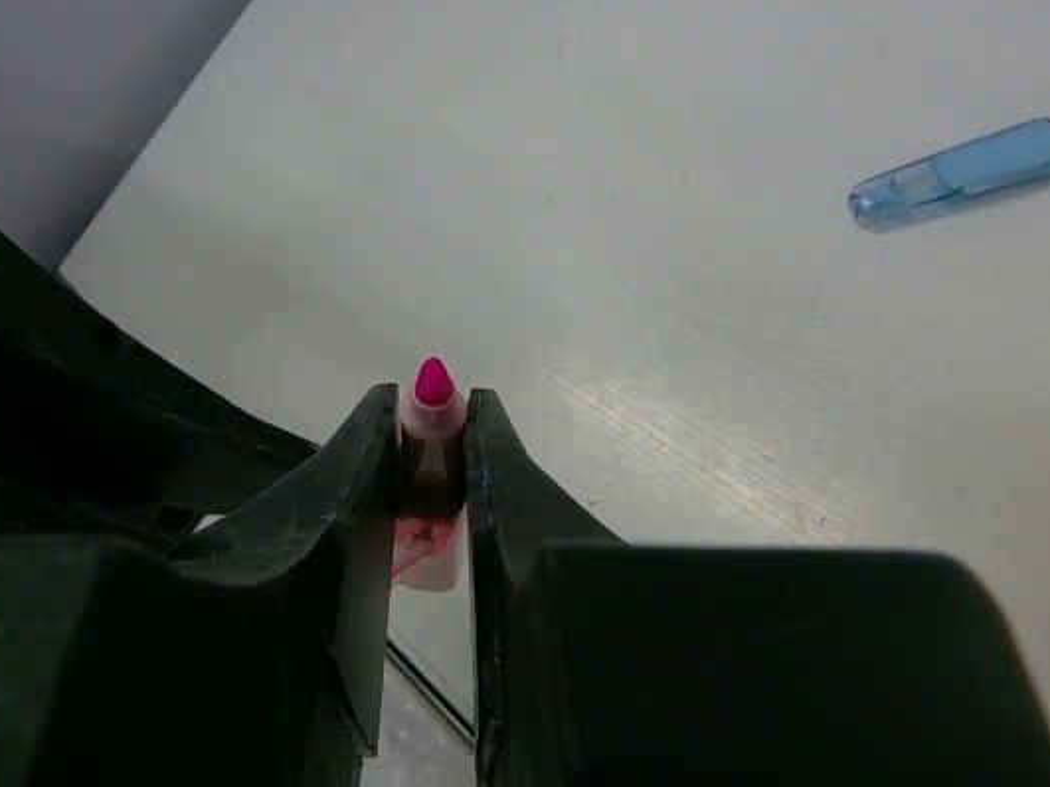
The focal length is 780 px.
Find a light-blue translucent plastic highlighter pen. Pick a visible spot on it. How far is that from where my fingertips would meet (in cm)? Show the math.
Where the fingertips would meet: at (433, 407), depth ≈ 14.9 cm
Light-blue translucent plastic highlighter pen: at (1029, 153), depth ≈ 31.9 cm
Ahead = object depth - fingertip depth = 31.9 - 14.9 = 17.0 cm
Right of the fingertips ≈ 24.1 cm
Down from the fingertips ≈ -8.3 cm
Total distance = sqrt(ahead^2 + right^2 + down^2) = sqrt(17.0^2 + 24.1^2 + (-8.3)^2) = 30.6 cm
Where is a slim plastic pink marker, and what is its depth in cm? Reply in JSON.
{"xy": [432, 412], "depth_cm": 12.2}
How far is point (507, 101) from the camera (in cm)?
50.1
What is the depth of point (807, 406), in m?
0.335
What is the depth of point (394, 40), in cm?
58.8
